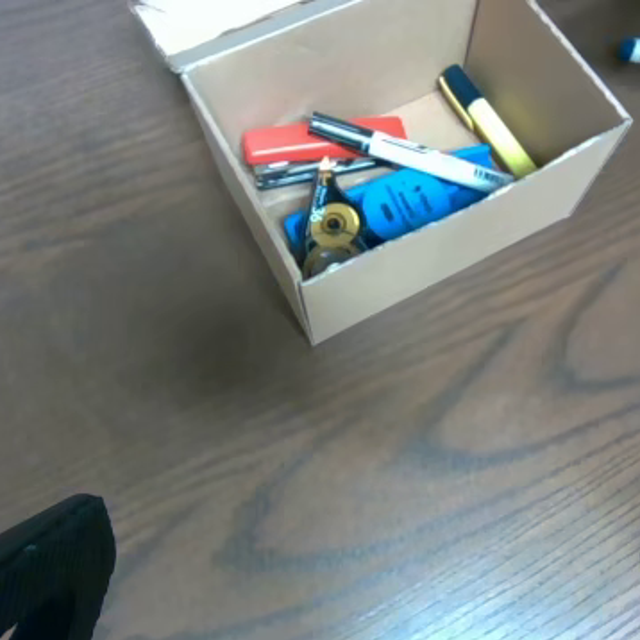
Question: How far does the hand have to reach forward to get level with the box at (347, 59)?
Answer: About 308 millimetres.

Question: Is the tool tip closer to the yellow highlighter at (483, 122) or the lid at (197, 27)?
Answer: The yellow highlighter.

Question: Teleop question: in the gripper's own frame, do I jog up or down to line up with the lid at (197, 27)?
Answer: Up.

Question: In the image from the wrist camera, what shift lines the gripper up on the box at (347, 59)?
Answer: Left by 16 millimetres and up by 61 millimetres.

